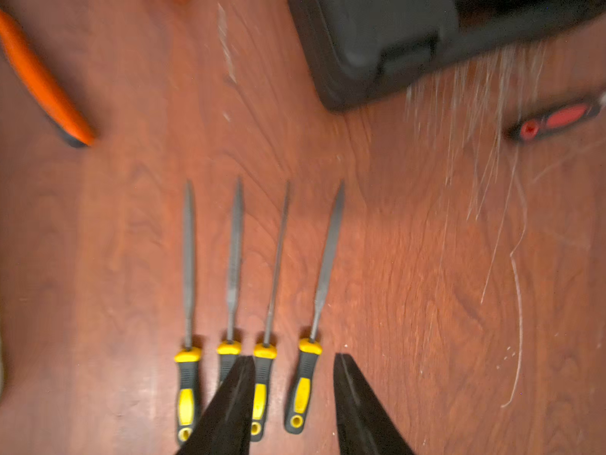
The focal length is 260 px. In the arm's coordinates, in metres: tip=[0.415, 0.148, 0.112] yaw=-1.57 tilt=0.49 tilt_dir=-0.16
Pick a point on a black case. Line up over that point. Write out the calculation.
Black case: at (373, 43)
Spot straight below the gripper: (290, 304)
Gap right in the picture ≈ 0.040 m
Gap up in the picture ≈ 0.141 m
Picture right, in the arm's axes = (cos(yaw), sin(yaw)) = (cos(-1.57), sin(-1.57)) = (0.001, -1.000)
Picture up, in the arm's axes = (-sin(yaw), cos(yaw)) = (1.000, 0.001)
Move = gap right · picture right + gap up · picture up = 0.040 · (0.001, -1.000) + 0.141 · (1.000, 0.001) = (0.141, -0.040) m
New position = tip + move = (0.415, 0.148) + (0.141, -0.040) = (0.556, 0.108) m
Length of the move = √(0.141² + (-0.040)²) = 0.147 m
Lined up already (within 0.02 m)? 0.147 ≥ 0.02, so no
